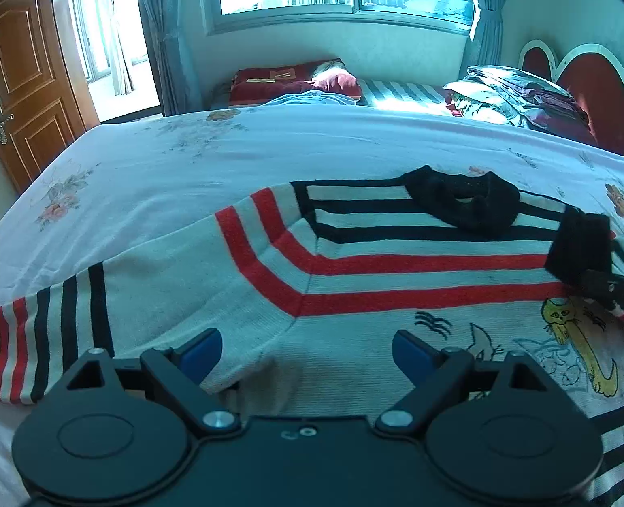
shallower of the surface at (453, 133) and the red blanket located at (292, 80)	The surface at (453, 133)
farther object (the white flowered sheet located at (235, 157) | the small white sweater located at (356, 278))	The white flowered sheet
depth at the surface at (310, 29)	1436 mm
the small white sweater located at (356, 278) distance from the red blanket located at (292, 80)	1444 mm
the black collar located at (466, 201) camera range	319 mm
estimated depth of the surface at (289, 114)	483 mm
depth difference (the surface at (67, 254) farther than the surface at (90, 416))	215 mm
lens-to-surface at (93, 208) distance	318 mm
